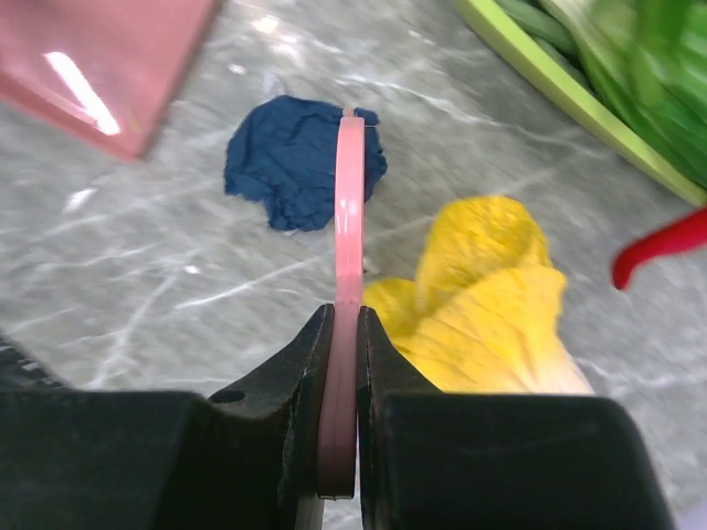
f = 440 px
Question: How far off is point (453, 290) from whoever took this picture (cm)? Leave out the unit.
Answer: 30.5

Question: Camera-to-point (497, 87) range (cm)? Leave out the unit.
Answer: 30.9

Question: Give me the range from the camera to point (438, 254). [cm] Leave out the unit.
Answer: 32.3

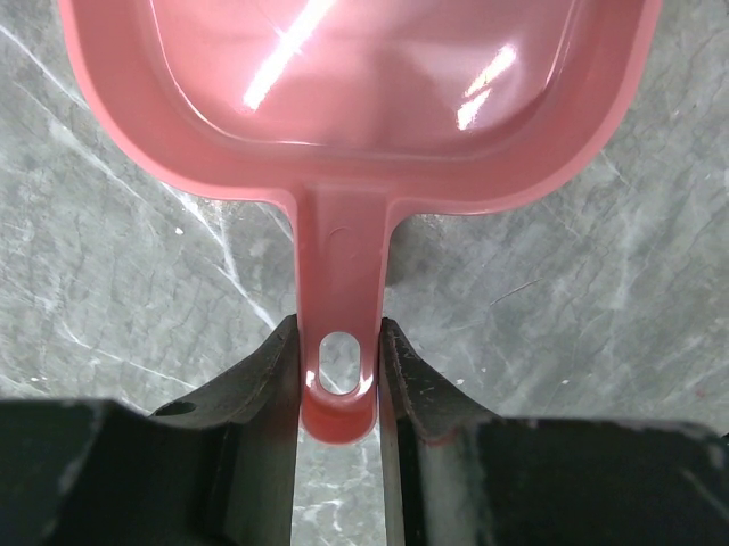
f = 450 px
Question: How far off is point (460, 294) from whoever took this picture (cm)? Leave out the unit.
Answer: 16.9

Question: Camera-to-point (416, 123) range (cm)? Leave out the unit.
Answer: 14.0

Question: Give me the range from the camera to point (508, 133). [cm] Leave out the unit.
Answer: 13.7

